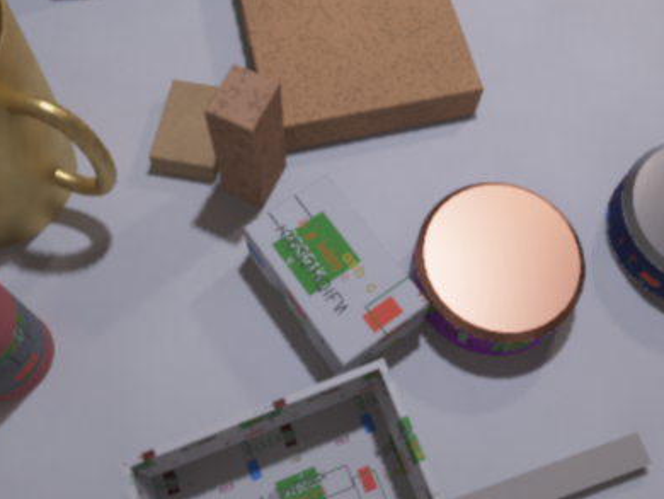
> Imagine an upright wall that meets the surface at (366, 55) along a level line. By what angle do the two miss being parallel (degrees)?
90 deg
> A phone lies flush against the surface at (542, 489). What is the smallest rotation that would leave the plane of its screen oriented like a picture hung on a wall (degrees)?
90 deg
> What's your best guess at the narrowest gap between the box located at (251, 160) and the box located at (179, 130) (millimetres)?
7 mm
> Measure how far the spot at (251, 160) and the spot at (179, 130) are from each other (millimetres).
71 mm
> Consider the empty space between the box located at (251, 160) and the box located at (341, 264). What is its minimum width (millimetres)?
17 mm
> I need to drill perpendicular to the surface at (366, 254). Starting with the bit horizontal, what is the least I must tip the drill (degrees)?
90 deg
